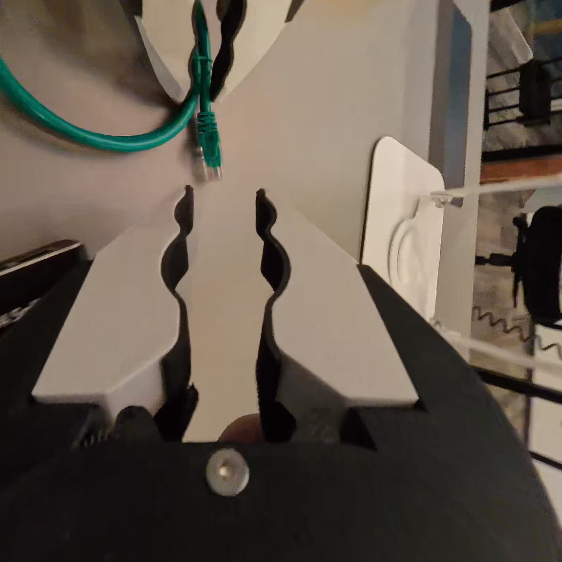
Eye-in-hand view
The depth of point <290, 313> is 8.3 centimeters.
The real-world distance between point <290, 313> and point <445, 350> is approximately 3.1 centimeters.
From where the picture was taken, point <131, 454> is about 5.3 centimeters away.
Ranking point <299, 395> and point <72, 227> by depth, the farther comes out as point <72, 227>.
Between point <445, 350> and point <3, 84>, the more distant from the lens is point <3, 84>.
The distance from the camera to point <31, 361> is 6.5 centimeters.
Going straight from point <131, 454> to point <31, 361> covers 3.0 centimeters.
